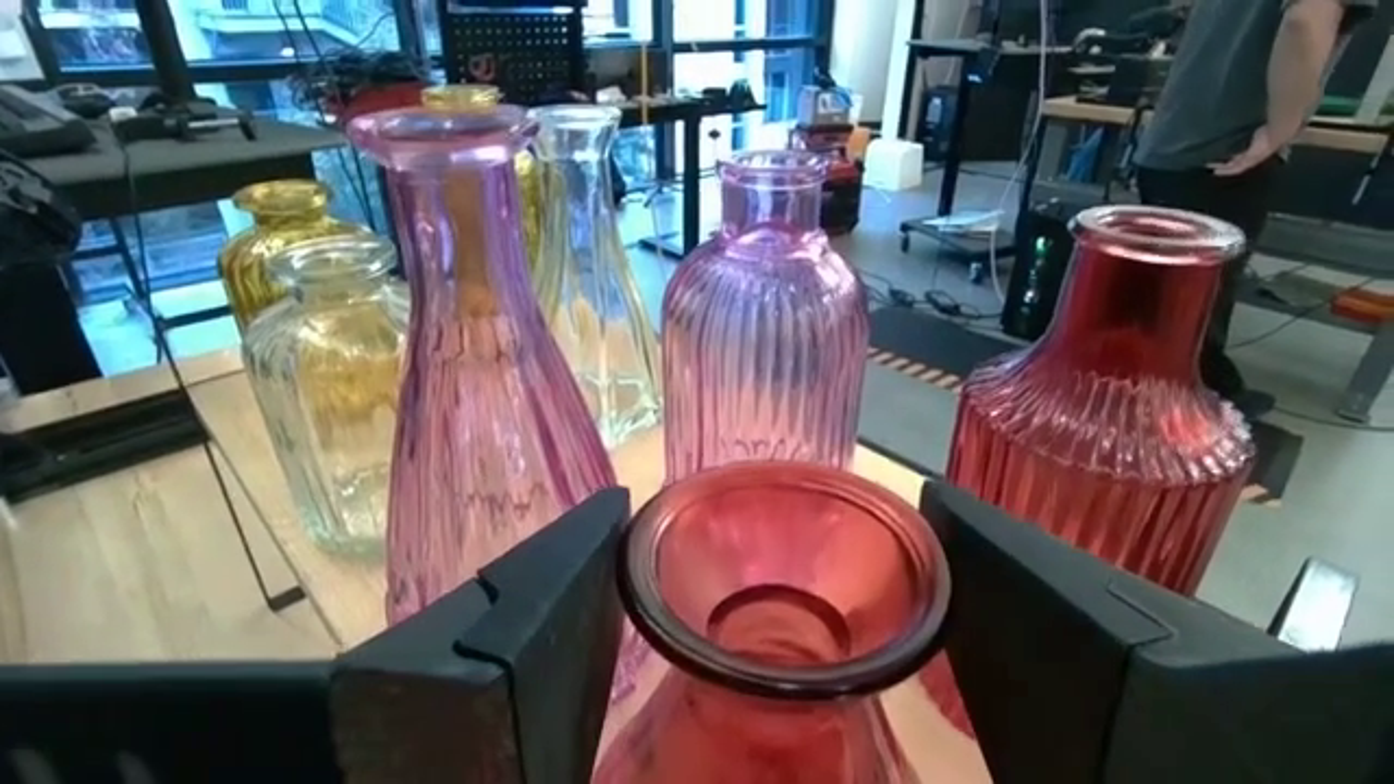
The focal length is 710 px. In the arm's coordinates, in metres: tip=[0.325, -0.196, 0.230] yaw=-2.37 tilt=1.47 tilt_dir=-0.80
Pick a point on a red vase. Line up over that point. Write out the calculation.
Red vase: pixel (780, 565)
Spot straight below the gripper: (779, 512)
Error right in the image: about 0.000 m
Error up in the image: about -0.010 m
Image right, in the arm's axes = (cos(yaw), sin(yaw)) = (cos(-2.37), sin(-2.37)) = (-0.717, -0.697)
Image up, in the arm's axes = (-sin(yaw), cos(yaw)) = (0.697, -0.717)
Move = error right * image right + error up * image up = 0.000 * (-0.717, -0.697) + (-0.010) * (0.697, -0.717) = (-0.007, 0.007) m
Target = tip + move = (0.325, -0.196) + (-0.007, 0.007) = (0.318, -0.189) m
Length of the move = sqrt((-0.007)^2 + 0.007^2) = 0.010 m
Lined up before the move (within 0.02 m)? 0.010 < 0.02, so yes
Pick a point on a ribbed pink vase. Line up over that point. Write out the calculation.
Ribbed pink vase: pixel (502, 460)
Spot straight below the gripper: (779, 512)
Error right in the image: about -0.055 m
Error up in the image: about 0.038 m
Image right, in the arm's axes = (cos(yaw), sin(yaw)) = (cos(-2.37), sin(-2.37)) = (-0.717, -0.697)
Image up, in the arm's axes = (-sin(yaw), cos(yaw)) = (0.697, -0.717)
Move = error right * image right + error up * image up = -0.055 * (-0.717, -0.697) + 0.038 * (0.697, -0.717) = (0.066, 0.011) m
Target = tip + move = (0.325, -0.196) + (0.066, 0.011) = (0.391, -0.185) m
Length of the move = sqrt(0.066^2 + 0.011^2) = 0.067 m
Lined up before the move (within 0.02 m)? 0.067 >= 0.02, so no
